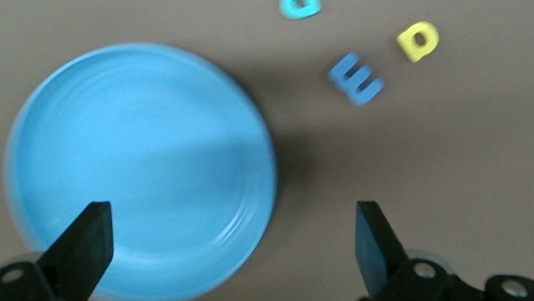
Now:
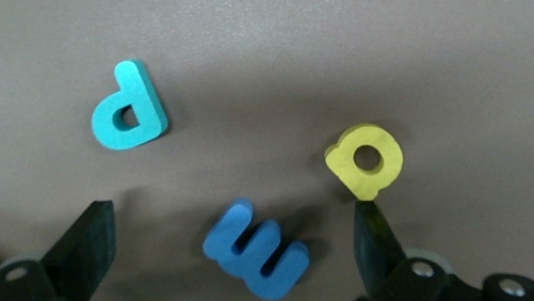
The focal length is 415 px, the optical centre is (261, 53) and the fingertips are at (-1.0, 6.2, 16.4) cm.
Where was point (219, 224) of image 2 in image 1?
[340, 61]
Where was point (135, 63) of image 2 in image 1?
out of view
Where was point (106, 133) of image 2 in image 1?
[286, 9]
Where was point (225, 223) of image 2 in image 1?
[343, 61]
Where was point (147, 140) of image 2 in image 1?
[309, 15]
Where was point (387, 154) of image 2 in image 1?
[430, 37]
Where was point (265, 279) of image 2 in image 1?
[358, 94]
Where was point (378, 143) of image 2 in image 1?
[427, 31]
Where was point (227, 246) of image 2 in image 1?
[341, 74]
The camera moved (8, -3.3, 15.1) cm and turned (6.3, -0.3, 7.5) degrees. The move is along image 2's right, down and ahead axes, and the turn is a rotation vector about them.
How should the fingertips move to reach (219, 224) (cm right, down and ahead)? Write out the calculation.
In image 1: (340, 61)
Lens distortion: small
Corrected for the turn = (340, 61) rotated by (-6.3, 0.3, -7.5) degrees = (346, 96)
Shift in y = 96 - 224 = -128 px
Pixels from centre = 96 - 53 = 43 px
Depth = (focal length · move down - pixels from centre · move ahead) / shift = (415 · (-3.3) - 43 · 15.1) / (-128) = (-1369.5 - 649.3) / (-128) = -2018.8 / (-128) = 15.8 cm
Right of the camera = (x - centre x) · depth / focal length = (219 - 261) · 15.8 / 415 = -1.6 cm
Down from the camera = (y - centre y) · depth / focal length = (224 - 53) · 15.8 / 415 = 6.5 cm
Offset = (right, down, depth) - fingertips = (-1.6, 6.5, 15.8) - (-1.0, 6.2, 16.4) = (-0.6, 0.3, -0.6) cm
Is that point where the fingertips would close? yes
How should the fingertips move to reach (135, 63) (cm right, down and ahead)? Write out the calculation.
In image 1: out of view, so can't triangulate
Estimated depth ≈ 15.7 cm
Right of the camera = (x - centre x) · depth / focal length = (135 - 261) · 15.7 / 415 = -4.8 cm
Down from the camera = (y - centre y) · depth / focal length = (63 - 53) · 15.7 / 415 = 0.4 cm
Offset = (right, down, depth) - fingertips = (-4.8, 0.4, 15.7) - (-1.0, 6.2, 16.4) = (-3.8, -5.8, -0.7) cm
Is that point where the fingertips would close? no
